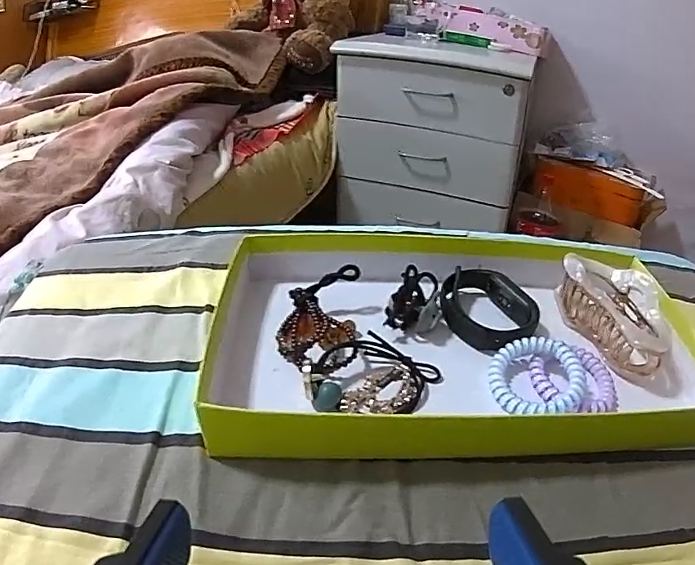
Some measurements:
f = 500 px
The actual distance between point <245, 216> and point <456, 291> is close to 64.9 cm.
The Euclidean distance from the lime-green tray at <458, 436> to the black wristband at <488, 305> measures 13.1 cm.
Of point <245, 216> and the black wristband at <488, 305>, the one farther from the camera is point <245, 216>.
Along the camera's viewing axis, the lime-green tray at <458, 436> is 20.3 cm out.
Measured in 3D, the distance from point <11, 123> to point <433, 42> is 100.5 cm.
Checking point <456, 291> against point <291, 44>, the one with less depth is point <456, 291>.
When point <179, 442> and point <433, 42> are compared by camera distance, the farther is point <433, 42>.
